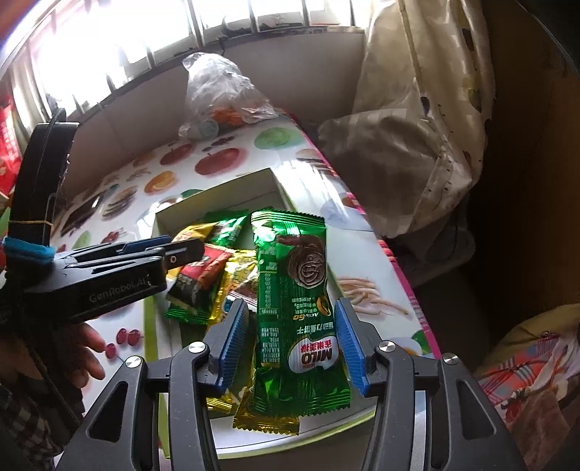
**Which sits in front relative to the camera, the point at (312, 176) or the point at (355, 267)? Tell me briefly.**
Looks like the point at (355, 267).

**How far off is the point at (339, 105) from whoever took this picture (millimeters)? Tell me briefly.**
536 millimetres.

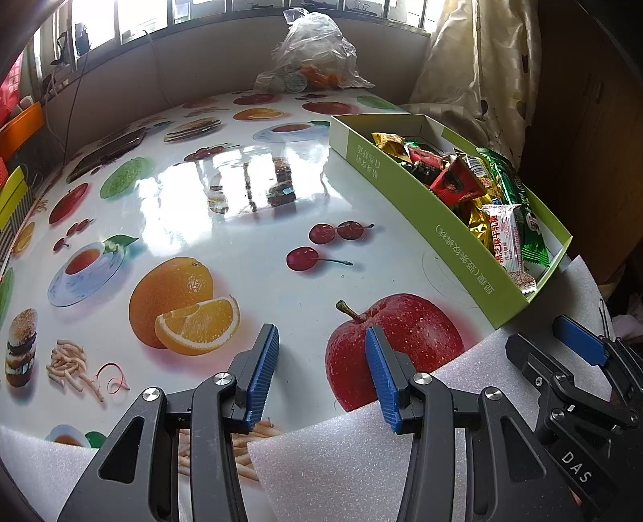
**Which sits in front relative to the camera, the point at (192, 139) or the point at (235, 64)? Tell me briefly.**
Looks like the point at (192, 139).

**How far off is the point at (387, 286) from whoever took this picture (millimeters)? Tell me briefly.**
149 millimetres.

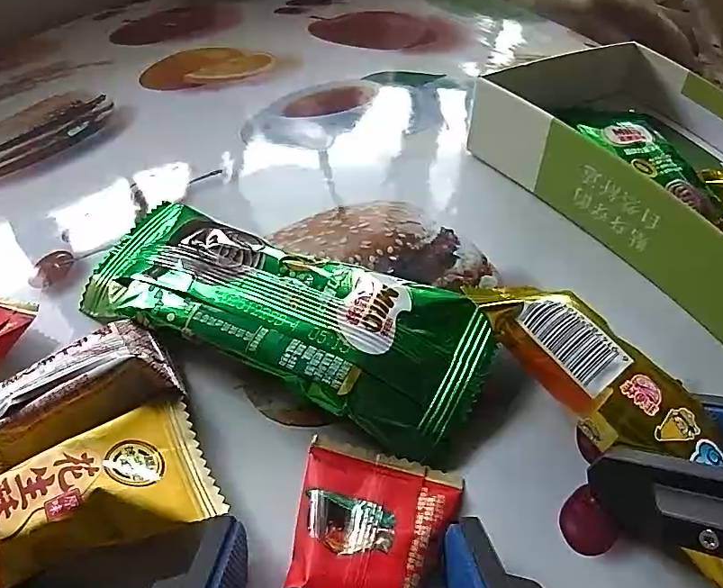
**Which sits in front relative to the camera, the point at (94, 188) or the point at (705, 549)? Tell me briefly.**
Looks like the point at (705, 549).

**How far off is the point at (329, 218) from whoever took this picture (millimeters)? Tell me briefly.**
200 millimetres.

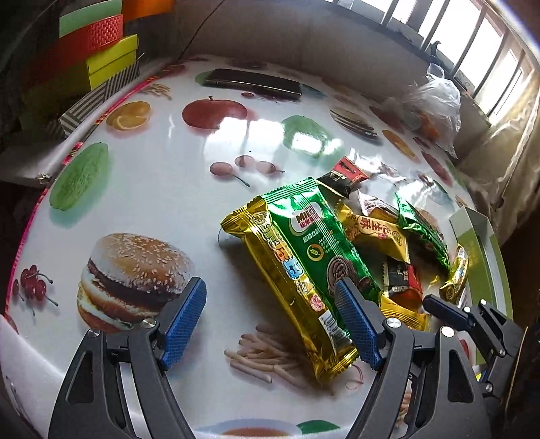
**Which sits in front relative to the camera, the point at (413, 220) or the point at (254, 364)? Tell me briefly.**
Looks like the point at (254, 364).

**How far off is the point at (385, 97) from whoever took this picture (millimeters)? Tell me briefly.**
428 millimetres.

